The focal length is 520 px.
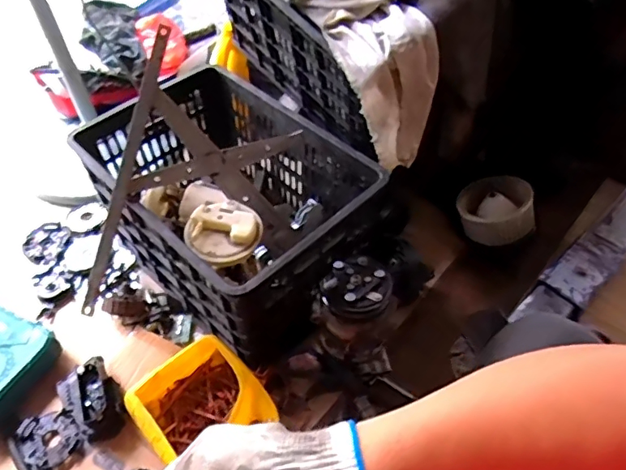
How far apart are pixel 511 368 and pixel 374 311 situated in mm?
472

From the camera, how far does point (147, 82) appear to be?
0.791 meters

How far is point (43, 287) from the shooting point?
1042 millimetres

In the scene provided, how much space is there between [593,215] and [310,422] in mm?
820

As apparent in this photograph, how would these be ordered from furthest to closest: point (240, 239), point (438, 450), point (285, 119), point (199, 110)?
point (199, 110) > point (285, 119) > point (240, 239) > point (438, 450)

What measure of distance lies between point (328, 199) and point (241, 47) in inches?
18.45

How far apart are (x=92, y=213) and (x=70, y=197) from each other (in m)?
0.101

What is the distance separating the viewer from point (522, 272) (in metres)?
1.272

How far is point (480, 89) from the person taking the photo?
909mm

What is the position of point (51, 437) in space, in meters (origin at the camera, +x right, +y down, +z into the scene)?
(-0.429, 0.333, 0.846)

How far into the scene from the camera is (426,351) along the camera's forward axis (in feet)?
3.151

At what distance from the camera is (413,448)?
0.305 m

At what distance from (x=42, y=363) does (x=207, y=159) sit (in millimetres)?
471

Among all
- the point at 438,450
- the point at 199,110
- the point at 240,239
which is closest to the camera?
the point at 438,450

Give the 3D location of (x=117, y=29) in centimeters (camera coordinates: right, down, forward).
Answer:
(-52.7, -55.3, 138.8)

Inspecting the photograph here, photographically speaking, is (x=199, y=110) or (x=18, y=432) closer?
(x=18, y=432)

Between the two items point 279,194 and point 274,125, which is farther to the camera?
point 279,194

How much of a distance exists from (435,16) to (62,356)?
0.881m

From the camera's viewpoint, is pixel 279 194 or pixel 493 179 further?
pixel 279 194

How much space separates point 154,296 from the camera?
103.4cm

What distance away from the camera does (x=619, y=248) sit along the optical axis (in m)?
1.012

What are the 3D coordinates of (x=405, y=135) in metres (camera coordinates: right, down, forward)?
(0.165, -0.176, 0.915)

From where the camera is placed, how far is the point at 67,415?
0.866 m
